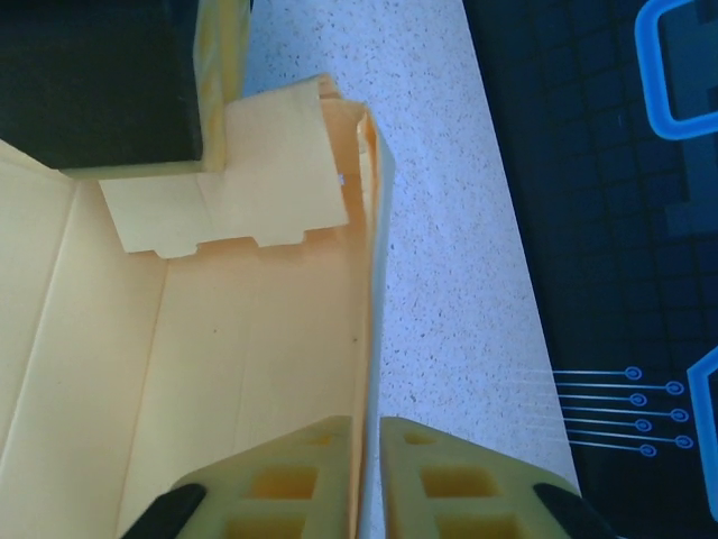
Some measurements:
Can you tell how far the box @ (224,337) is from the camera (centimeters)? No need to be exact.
16 cm
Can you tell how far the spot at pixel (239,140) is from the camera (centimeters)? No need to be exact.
13 cm
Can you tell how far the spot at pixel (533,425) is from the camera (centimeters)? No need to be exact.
49 cm
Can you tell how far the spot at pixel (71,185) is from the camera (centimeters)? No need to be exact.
15 cm
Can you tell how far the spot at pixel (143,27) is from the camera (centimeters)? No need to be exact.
7 cm
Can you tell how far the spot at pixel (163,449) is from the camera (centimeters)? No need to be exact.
16 cm
